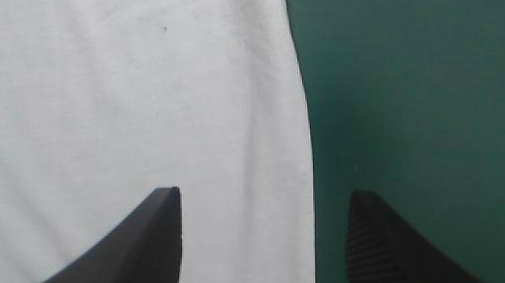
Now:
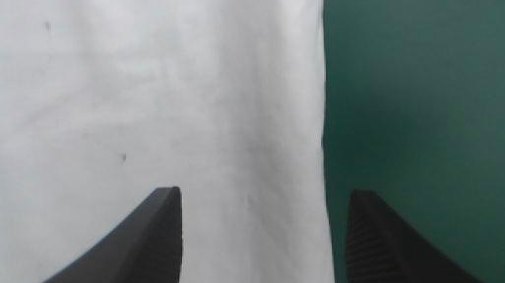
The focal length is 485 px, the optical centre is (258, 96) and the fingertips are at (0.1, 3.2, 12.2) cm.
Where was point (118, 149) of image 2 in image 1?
[161, 24]
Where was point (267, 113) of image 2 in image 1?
out of view
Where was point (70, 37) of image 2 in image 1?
out of view
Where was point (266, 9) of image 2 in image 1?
out of view
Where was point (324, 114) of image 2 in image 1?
out of view
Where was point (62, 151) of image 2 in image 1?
[127, 31]
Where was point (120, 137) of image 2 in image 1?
[162, 16]
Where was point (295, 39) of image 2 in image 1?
out of view
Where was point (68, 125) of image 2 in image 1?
[130, 14]
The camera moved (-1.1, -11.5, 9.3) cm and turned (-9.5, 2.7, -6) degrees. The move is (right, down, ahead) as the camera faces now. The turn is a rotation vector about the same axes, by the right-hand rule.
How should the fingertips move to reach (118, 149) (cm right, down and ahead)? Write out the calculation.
Same point in image 1: (161, 24)
Lens distortion: small
Corrected for the turn = (161, 24) rotated by (9.5, -2.7, 6) degrees = (145, -74)
Shift in y = -74 - 149 = -223 px
Pixels from centre = -74 - 96 = -170 px
Depth = (focal length * move down - pixels from centre * move ahead) / shift = (485 * (-11.5) - (-170) * 9.3) / (-223) = (-5577.5 - (-1581)) / (-223) = -3996.5 / (-223) = 17.9 cm
Right of the camera = (x - centre x) * depth / focal length = (118 - 258) * 17.9 / 485 = -5.2 cm
Down from the camera = (y - centre y) * depth / focal length = (149 - 96) * 17.9 / 485 = 2.0 cm
Offset = (right, down, depth) - fingertips = (-5.2, 2.0, 17.9) - (0.1, 3.2, 12.2) = (-5.3, -1.2, 5.7) cm
Between the fingers? no
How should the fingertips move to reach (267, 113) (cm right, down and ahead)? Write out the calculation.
Same point in image 1: out of view, so can't triangulate
Depth by eye ≈ 17.2 cm
Right of the camera = (x - centre x) * depth / focal length = (267 - 258) * 17.2 / 485 = 0.3 cm
Down from the camera = (y - centre y) * depth / focal length = (113 - 96) * 17.2 / 485 = 0.6 cm
Offset = (right, down, depth) - fingertips = (0.3, 0.6, 17.2) - (0.1, 3.2, 12.2) = (0.2, -2.6, 5.0) cm
Between the fingers? no
